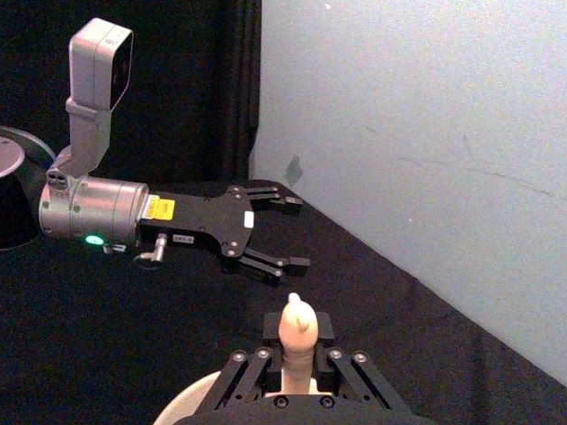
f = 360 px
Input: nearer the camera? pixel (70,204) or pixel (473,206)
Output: pixel (70,204)
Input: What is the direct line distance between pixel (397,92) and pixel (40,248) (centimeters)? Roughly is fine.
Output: 54
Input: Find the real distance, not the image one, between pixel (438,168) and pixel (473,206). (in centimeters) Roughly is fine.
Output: 7
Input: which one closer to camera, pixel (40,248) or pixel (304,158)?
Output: pixel (40,248)
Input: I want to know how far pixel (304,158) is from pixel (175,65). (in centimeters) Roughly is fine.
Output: 38
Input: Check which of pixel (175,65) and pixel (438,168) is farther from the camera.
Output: pixel (175,65)
